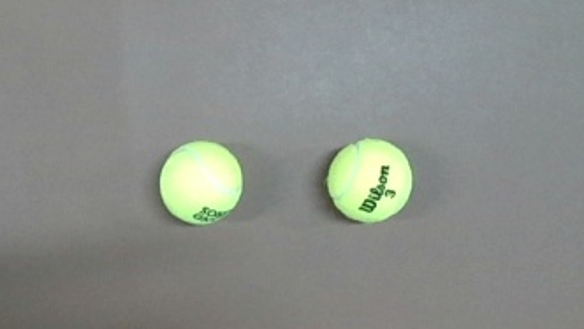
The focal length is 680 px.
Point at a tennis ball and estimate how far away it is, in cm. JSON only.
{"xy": [199, 183], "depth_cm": 53.3}
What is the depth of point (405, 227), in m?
0.598
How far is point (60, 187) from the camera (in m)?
0.594
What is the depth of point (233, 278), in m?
0.607
